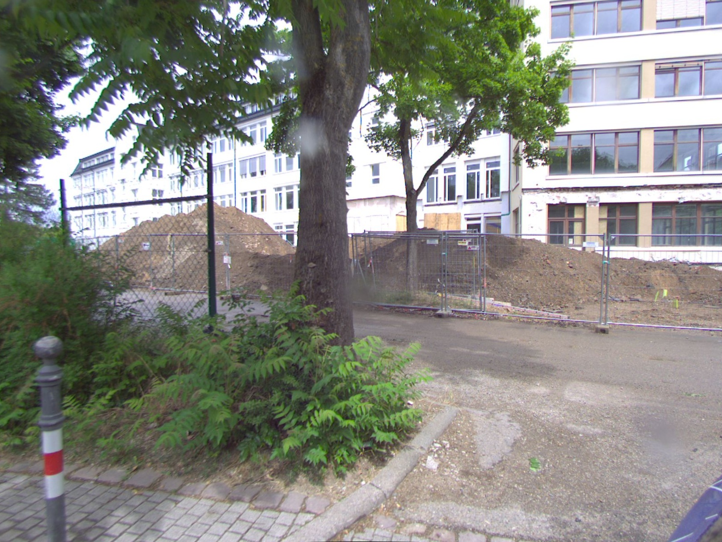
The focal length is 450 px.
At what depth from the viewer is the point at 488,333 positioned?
29.6 feet

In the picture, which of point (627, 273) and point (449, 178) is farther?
point (449, 178)

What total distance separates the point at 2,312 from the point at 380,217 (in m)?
34.3

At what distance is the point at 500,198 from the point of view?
34213 millimetres

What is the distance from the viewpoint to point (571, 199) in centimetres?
2703

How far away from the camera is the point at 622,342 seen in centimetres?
813

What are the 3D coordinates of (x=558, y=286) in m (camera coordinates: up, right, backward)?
(-0.48, 6.45, -14.57)

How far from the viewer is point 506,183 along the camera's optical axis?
33.6 m

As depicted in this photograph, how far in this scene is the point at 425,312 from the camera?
11344 millimetres

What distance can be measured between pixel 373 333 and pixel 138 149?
6400 millimetres

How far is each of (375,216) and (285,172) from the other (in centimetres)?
1660

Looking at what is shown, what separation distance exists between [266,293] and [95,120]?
176 cm

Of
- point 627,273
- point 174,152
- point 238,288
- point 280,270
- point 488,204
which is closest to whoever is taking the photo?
point 174,152

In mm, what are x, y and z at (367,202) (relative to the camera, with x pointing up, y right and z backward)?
(5676, 551, -38252)

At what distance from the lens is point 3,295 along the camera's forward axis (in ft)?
11.6

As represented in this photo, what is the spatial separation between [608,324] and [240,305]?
8454mm

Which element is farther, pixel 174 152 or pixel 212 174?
pixel 212 174

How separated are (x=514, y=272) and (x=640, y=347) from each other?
7.42 m

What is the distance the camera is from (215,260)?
4076mm

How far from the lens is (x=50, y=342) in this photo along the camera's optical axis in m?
3.69

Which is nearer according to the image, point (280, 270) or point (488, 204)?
point (280, 270)

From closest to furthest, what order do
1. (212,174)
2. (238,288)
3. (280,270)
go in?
(238,288)
(212,174)
(280,270)

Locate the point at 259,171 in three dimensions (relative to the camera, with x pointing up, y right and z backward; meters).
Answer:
(11.41, -12.08, -53.37)
